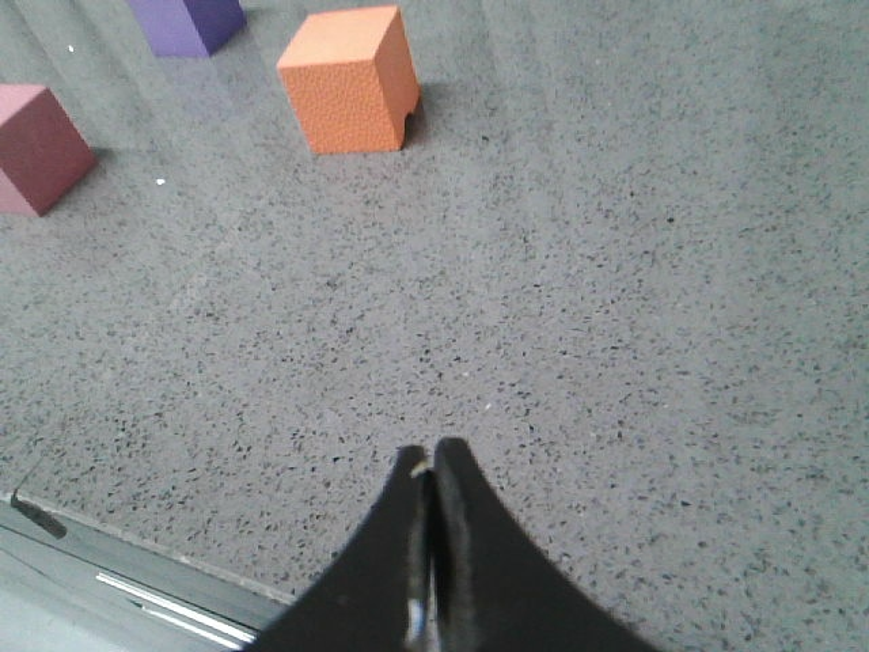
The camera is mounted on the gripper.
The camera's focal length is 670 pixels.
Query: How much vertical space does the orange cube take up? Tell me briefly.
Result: It stands 61 mm high.
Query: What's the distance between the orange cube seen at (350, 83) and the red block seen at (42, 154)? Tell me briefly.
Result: Roughly 212 mm in a straight line.
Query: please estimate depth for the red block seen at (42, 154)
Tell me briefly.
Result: Roughly 432 mm from the viewpoint.
